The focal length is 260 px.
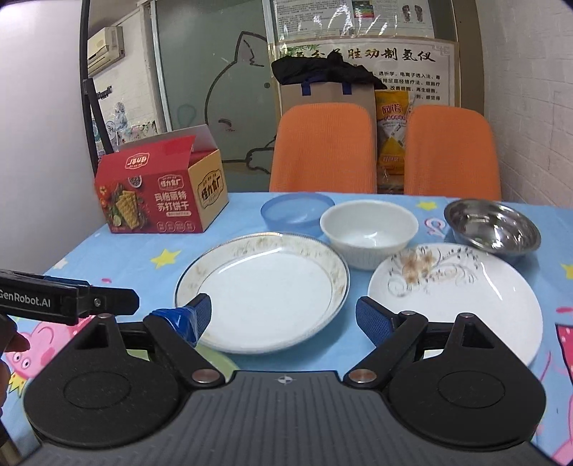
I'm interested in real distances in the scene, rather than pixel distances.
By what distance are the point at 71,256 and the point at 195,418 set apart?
0.549m

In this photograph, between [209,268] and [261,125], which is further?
[261,125]

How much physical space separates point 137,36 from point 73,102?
1.397 metres

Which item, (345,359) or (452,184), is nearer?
(345,359)

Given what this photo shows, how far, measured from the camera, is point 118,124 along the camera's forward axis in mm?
1692

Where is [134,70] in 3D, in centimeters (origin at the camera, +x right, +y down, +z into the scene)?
(-109.3, -116.6, 143.1)

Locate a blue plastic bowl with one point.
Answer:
[295, 211]

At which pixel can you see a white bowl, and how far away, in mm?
(369, 231), 349 mm

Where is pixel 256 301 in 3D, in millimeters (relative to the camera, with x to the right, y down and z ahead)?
(-31, 71, 275)

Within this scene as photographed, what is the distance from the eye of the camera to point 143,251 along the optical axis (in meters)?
0.393

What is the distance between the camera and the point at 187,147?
382 mm

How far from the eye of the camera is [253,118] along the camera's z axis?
1.427 metres

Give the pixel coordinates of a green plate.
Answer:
(217,362)

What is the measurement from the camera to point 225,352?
8.57 inches

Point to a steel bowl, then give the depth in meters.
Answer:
(492, 225), 0.297 meters

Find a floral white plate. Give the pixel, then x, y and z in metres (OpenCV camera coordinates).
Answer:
(458, 298), at (0.180, 0.068, 0.233)

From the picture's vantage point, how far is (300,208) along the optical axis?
0.415 metres

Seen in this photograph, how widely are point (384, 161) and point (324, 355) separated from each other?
1.109m

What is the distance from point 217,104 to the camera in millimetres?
1437

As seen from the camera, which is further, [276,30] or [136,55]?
[136,55]

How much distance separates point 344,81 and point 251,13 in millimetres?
706

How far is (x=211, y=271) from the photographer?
1.005ft

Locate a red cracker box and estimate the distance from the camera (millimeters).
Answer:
(160, 194), 399 millimeters
